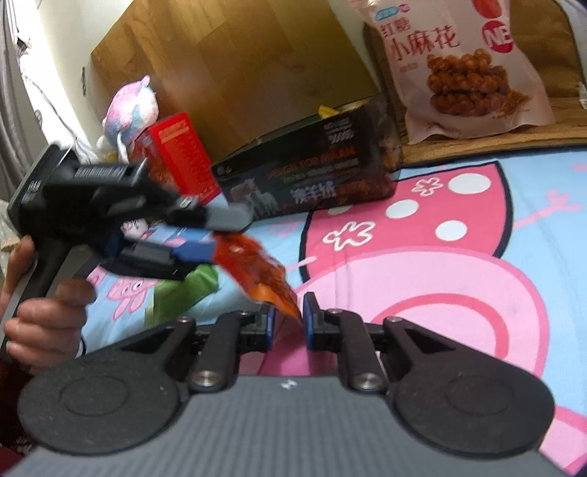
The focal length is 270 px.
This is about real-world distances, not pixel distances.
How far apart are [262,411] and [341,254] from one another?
0.16m

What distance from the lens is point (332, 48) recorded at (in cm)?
34.1

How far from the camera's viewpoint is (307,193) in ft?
0.89

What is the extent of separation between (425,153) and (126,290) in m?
0.42

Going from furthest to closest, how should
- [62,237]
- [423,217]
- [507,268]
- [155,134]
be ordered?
[155,134] > [423,217] > [62,237] > [507,268]

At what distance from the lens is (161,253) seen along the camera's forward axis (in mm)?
198

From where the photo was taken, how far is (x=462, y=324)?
106mm

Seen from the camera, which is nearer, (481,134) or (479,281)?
(479,281)

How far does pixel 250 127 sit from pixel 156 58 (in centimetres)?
28.7

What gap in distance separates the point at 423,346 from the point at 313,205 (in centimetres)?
21.3

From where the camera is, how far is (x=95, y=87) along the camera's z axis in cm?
57.8

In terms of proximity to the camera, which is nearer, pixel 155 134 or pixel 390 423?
pixel 390 423

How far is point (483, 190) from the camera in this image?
177 mm

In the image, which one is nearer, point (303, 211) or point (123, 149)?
point (303, 211)

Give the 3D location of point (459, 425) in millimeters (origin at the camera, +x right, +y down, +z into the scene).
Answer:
(34, 37, 35)

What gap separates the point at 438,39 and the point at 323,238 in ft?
0.89

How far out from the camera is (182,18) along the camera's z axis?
387mm

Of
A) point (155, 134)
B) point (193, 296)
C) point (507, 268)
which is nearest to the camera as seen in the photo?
point (507, 268)

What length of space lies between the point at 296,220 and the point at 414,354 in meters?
0.22

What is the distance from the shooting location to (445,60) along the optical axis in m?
0.22

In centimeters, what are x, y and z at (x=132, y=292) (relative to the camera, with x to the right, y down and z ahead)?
(-20.0, 7.5, 31.5)

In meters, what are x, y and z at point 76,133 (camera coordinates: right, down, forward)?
(-0.729, -0.356, 0.703)

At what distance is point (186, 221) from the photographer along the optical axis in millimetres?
151
